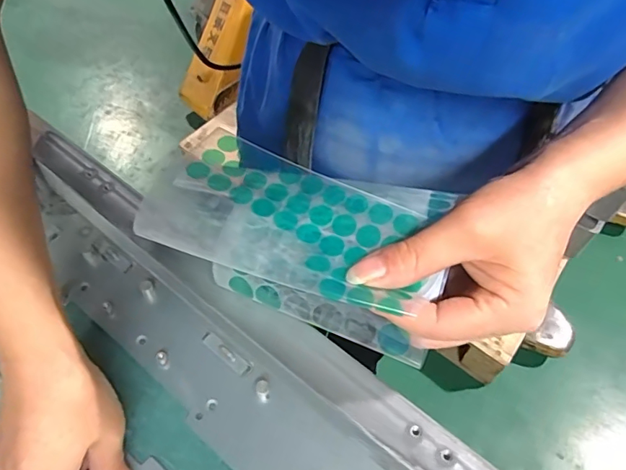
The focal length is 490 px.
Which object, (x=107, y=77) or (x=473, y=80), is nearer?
(x=473, y=80)

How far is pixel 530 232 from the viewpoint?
0.664ft

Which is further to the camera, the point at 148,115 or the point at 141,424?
the point at 148,115

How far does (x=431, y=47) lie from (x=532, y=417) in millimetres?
1084

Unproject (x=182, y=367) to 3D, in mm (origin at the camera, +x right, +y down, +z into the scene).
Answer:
(-93, 94, 348)

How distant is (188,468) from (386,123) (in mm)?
277

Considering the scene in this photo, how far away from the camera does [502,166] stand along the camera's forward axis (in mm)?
389

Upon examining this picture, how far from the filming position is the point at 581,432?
3.554ft

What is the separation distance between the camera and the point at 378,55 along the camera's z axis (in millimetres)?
271

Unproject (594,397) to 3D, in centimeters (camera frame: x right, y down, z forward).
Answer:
(65.3, 37.7, 113.3)

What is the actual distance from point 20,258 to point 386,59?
22.2cm

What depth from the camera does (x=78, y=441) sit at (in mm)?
254

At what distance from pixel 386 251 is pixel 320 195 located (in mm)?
51

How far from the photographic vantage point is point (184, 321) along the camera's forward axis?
36.6cm

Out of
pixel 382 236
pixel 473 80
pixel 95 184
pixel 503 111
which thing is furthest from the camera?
pixel 503 111

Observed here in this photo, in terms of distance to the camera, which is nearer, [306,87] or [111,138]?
[306,87]

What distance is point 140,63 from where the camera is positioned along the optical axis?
1659 mm

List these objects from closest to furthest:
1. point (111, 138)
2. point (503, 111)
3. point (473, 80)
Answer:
point (473, 80)
point (503, 111)
point (111, 138)

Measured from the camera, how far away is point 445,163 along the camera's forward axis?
14.98 inches

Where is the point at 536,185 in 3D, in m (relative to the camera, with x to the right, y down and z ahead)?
(0.097, -0.021, 0.211)

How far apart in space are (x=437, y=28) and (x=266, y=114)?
0.713 ft

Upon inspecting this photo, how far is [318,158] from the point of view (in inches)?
16.31

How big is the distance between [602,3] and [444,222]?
0.125 metres
